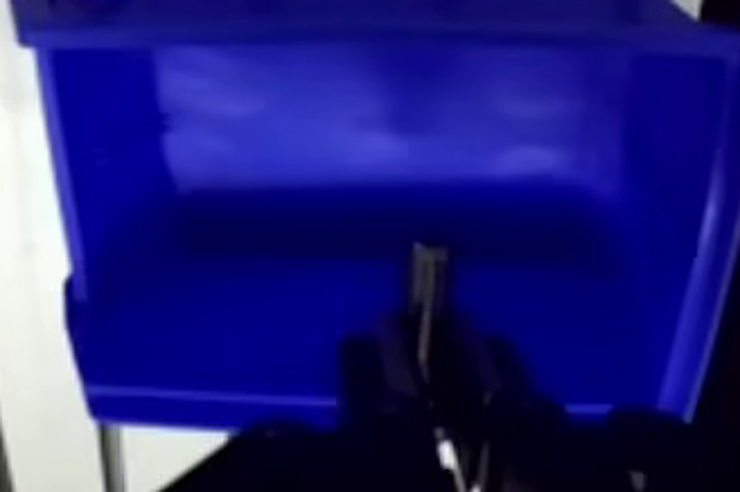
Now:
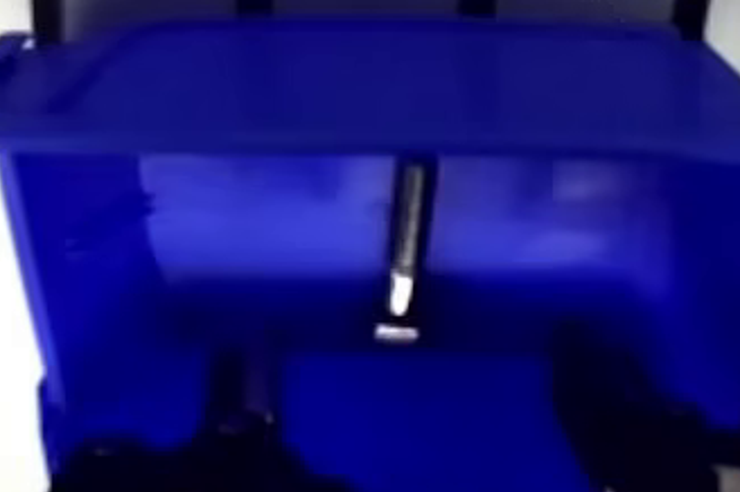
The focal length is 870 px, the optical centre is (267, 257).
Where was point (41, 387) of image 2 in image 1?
[68, 288]
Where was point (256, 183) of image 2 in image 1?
[259, 101]
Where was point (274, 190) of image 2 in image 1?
[274, 107]
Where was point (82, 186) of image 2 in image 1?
[110, 99]
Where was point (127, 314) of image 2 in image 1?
[145, 219]
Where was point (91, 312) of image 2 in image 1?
[114, 214]
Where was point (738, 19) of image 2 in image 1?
out of view
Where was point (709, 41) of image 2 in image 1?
out of view
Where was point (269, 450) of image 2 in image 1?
on the gripper
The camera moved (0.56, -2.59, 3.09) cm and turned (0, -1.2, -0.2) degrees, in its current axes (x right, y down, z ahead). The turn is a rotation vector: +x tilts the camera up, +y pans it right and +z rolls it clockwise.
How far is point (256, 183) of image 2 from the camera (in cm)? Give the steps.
Same point in image 1: (259, 101)
Lens distortion: small
Without the rotation = (259, 101) rotated by (0, 1.2, 0.2) degrees = (278, 101)
Shift in y = 101 - 183 = -82 px
Pixels from centre = 101 - 257 = -156 px
Depth = (focal length * move down - pixels from centre * move ahead) / shift = (870 * (-2.59) - (-156) * 3.09) / (-82) = (-2253.3 - (-482.04)) / (-82) = -1771.26 / (-82) = 21.6 cm
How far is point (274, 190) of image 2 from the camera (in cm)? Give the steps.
Same point in image 1: (274, 107)
Lens distortion: small
Without the rotation = (274, 107) rotated by (0, 1.2, 0.2) degrees = (293, 107)
Shift in y = 107 - 190 = -83 px
Pixels from centre = 107 - 257 = -150 px
Depth = (focal length * move down - pixels from centre * move ahead) / shift = (870 * (-2.59) - (-150) * 3.09) / (-83) = (-2253.3 - (-463.5)) / (-83) = -1789.8 / (-83) = 21.6 cm
